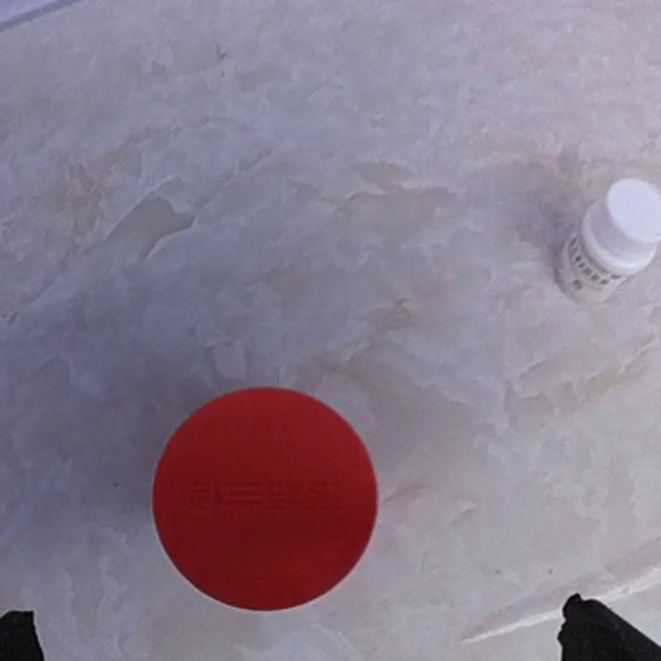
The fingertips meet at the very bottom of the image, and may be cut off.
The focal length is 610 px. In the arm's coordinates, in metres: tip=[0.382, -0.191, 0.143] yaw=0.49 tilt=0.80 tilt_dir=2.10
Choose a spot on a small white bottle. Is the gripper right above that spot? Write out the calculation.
Small white bottle: pixel (613, 244)
Spot straight below the gripper: (318, 597)
Error right in the picture: about 0.119 m
Error up in the picture: about 0.121 m
Picture right, in the arm's axes = (cos(yaw), sin(yaw)) = (cos(0.49), sin(0.49)) = (0.882, 0.471)
Picture up, in the arm's axes = (-sin(yaw), cos(yaw)) = (-0.471, 0.882)
Move = error right * picture right + error up * picture up = 0.119 * (0.882, 0.471) + 0.121 * (-0.471, 0.882) = (0.048, 0.163) m
New position = tip + move = (0.382, -0.191) + (0.048, 0.163) = (0.430, -0.028) m
Distance to move = sqrt(0.048^2 + 0.163^2) = 0.170 m
Lined up (within 0.02 m)? 0.170 >= 0.02, so no
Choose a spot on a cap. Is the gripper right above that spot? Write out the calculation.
Cap: pixel (263, 481)
Spot straight below the gripper: (318, 597)
Error right in the picture: about -0.009 m
Error up in the picture: about 0.033 m
Picture right, in the arm's axes = (cos(yaw), sin(yaw)) = (cos(0.49), sin(0.49)) = (0.882, 0.471)
Picture up, in the arm's axes = (-sin(yaw), cos(yaw)) = (-0.471, 0.882)
Move = error right * picture right + error up * picture up = -0.009 * (0.882, 0.471) + 0.033 * (-0.471, 0.882) = (-0.023, 0.025) m
New position = tip + move = (0.382, -0.191) + (-0.023, 0.025) = (0.359, -0.166) m
Distance to move = sqrt((-0.023)^2 + 0.025^2) = 0.034 m
Lined up (within 0.02 m)? 0.034 >= 0.02, so no
